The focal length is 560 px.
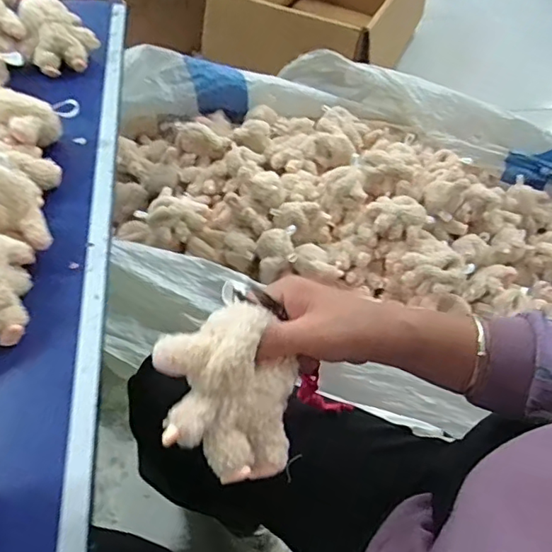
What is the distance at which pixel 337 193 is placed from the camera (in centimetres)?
115.4

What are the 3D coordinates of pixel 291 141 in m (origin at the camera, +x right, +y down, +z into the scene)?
(0.035, -0.297, 1.245)

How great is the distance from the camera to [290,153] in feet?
4.045

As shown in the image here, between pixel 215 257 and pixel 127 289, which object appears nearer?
pixel 127 289

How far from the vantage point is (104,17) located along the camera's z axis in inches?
33.52

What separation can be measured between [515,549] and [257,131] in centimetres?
111.6

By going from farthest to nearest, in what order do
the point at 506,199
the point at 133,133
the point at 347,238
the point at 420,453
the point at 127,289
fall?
the point at 133,133 → the point at 506,199 → the point at 347,238 → the point at 127,289 → the point at 420,453

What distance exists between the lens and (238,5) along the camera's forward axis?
153.8cm

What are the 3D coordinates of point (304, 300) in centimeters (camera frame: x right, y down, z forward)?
(2.1, 1.8, 42.2)

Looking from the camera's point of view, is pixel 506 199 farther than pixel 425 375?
Yes

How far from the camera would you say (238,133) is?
126.5cm

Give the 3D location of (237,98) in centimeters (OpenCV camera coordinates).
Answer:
(-9.4, -43.3, 137.4)

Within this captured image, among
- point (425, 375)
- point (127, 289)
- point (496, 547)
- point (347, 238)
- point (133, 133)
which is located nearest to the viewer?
point (496, 547)

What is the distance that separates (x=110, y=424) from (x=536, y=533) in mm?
858

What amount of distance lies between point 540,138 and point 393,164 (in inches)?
17.75

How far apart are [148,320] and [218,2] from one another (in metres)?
1.012

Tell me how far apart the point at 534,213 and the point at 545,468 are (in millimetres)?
1136

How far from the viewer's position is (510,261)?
116.5 cm

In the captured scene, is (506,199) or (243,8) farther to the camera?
(243,8)

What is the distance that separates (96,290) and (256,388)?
0.758ft

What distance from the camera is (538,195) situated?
52.10 inches

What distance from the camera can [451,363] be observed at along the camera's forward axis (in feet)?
1.458

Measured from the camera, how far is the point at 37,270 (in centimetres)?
56.0
